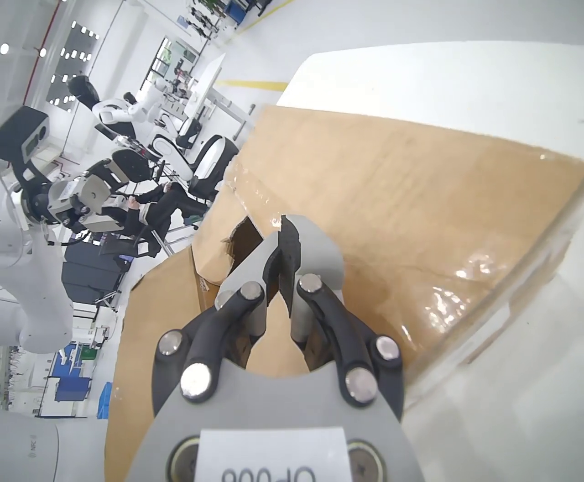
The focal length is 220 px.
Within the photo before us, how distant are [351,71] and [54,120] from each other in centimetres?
795.7

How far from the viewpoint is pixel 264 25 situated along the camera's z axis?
11.078 ft

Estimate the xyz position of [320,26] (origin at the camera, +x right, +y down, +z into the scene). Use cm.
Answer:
(31.6, -193.3, 199.2)

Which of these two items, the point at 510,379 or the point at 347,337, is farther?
the point at 510,379

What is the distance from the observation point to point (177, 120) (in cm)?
474.3

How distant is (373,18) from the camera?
1451mm

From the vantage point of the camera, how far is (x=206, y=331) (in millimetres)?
69

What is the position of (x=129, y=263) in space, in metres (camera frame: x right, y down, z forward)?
(-3.395, 0.736, 4.638)

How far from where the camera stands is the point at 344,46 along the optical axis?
1.597 meters

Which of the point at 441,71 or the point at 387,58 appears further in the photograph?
the point at 387,58

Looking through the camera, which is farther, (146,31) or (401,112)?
(146,31)

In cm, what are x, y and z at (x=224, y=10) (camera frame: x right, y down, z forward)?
(-148.7, -519.3, 490.1)

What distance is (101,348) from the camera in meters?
4.293

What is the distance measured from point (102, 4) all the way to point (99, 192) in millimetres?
8574

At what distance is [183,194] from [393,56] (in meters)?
2.119

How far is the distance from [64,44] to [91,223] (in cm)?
829.0

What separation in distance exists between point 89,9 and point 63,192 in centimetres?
853.3

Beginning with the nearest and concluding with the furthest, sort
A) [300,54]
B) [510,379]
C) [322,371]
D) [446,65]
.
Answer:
[322,371] → [510,379] → [446,65] → [300,54]

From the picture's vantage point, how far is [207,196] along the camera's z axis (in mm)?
2278

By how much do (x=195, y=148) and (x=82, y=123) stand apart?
163.02 inches

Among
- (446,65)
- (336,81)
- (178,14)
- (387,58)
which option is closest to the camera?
(446,65)

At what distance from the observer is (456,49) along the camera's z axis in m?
0.283

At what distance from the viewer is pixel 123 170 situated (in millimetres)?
326
